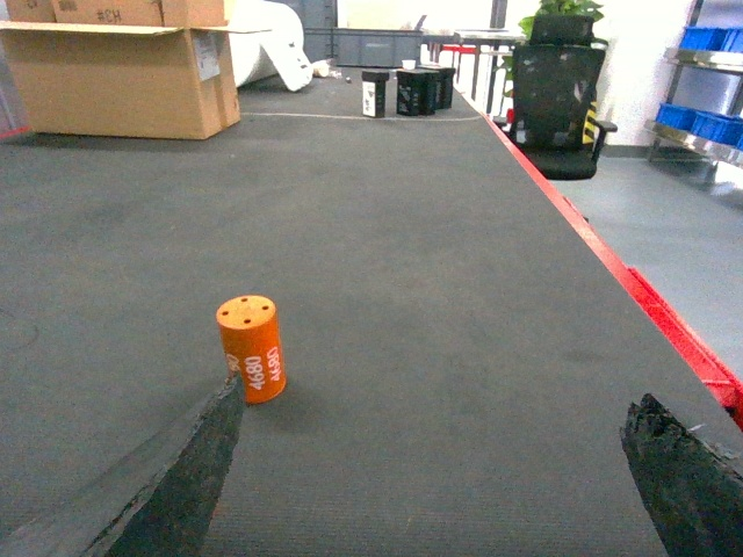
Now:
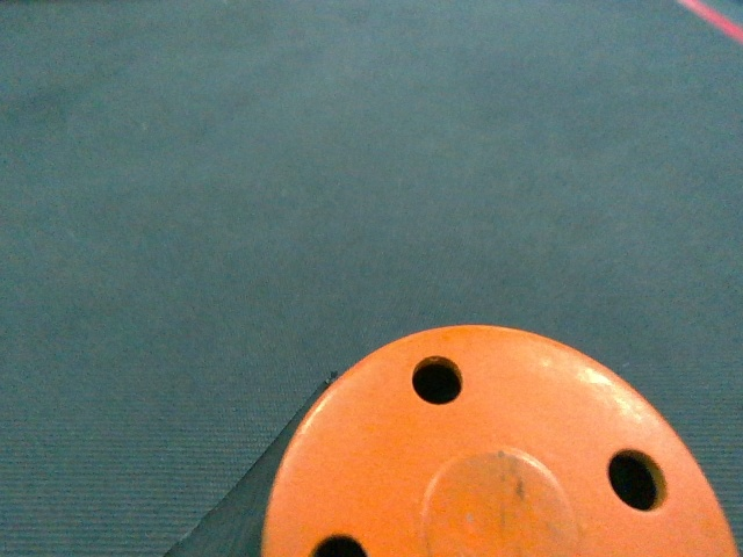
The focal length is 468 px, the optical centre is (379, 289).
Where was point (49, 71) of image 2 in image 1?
[113, 194]
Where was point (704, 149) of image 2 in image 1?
[496, 254]
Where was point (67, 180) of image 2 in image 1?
[124, 253]
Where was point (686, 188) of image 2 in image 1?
[475, 272]
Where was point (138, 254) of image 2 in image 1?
[163, 289]
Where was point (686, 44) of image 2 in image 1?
[522, 198]
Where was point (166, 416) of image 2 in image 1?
[172, 350]
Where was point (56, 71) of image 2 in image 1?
[117, 194]
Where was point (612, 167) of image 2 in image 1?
[439, 260]
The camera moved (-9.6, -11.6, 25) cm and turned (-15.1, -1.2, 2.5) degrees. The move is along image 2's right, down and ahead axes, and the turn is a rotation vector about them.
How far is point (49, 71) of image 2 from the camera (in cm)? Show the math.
In image 1: (113, 194)
Lens distortion: small
Corrected for the turn = (113, 194) rotated by (15.1, 1.2, -2.5) degrees = (95, 70)
Disparity in x = 95 - 49 = 46 px
Pixels from centre = 95 - 379 = -284 px
Depth = (focal length · move right - pixels from centre · move ahead) / disparity = (468 · (-9.6) - (-284) · 25) / 46 = (-4492.8 - (-7100)) / 46 = 2607.2 / 46 = 56.7 cm
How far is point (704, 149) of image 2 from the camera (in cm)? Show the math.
In image 1: (496, 254)
Lens distortion: small
Corrected for the turn = (496, 254) rotated by (15.1, 1.2, -2.5) degrees = (509, 118)
Disparity in x = 509 - 704 = -195 px
Pixels from centre = 509 - 379 = 130 px
Depth = (focal length · move right - pixels from centre · move ahead) / disparity = (468 · (-9.6) - 130 · 25) / (-195) = (-4492.8 - 3250) / (-195) = -7742.8 / (-195) = 39.7 cm
